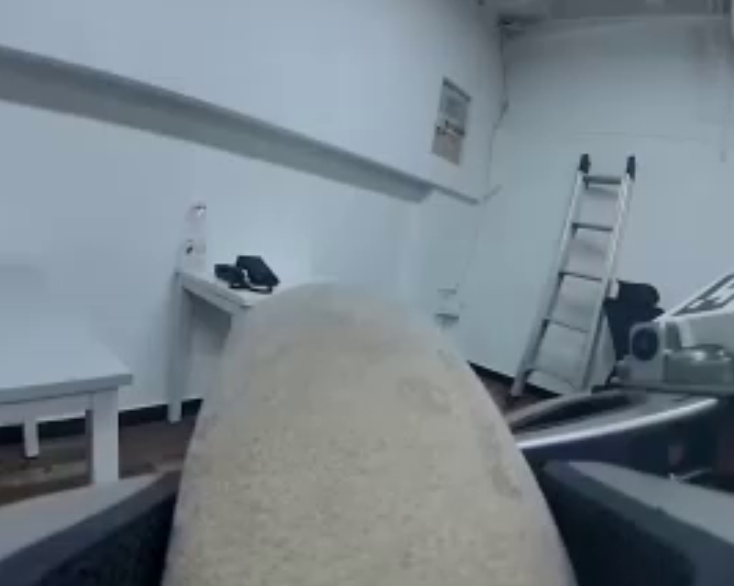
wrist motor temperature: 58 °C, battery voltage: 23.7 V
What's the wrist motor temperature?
The wrist motor temperature is 58 °C.
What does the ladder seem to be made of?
It seems to be made of metal, probably aluminium.
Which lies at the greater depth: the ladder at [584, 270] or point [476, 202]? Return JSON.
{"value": "point [476, 202]"}
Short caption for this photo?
Wrist camera view of a white-walled room
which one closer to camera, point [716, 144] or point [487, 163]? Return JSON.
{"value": "point [716, 144]"}
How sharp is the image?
The image is rather soft and blurry, with little fine detail.
